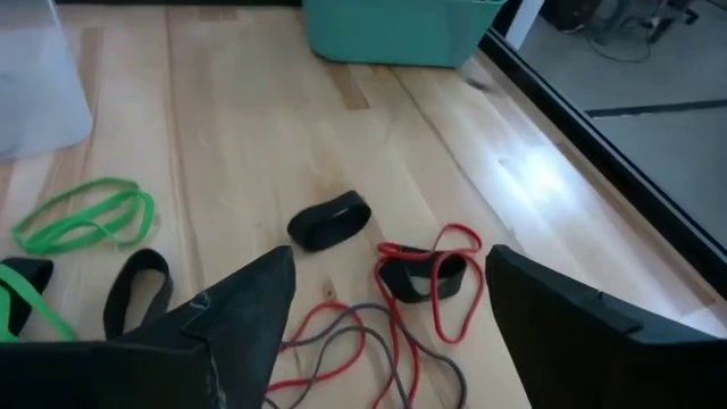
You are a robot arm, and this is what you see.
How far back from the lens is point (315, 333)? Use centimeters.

About 20.2 centimeters from the camera.

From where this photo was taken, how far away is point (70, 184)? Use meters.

Somewhere near 0.234 meters.

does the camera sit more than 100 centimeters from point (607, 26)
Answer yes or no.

yes

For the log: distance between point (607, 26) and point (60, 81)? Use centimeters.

Estimated: 334.4 centimeters.

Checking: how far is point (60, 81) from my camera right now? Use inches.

8.8 inches or so.

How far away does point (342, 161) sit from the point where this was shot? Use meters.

Approximately 0.289 meters.

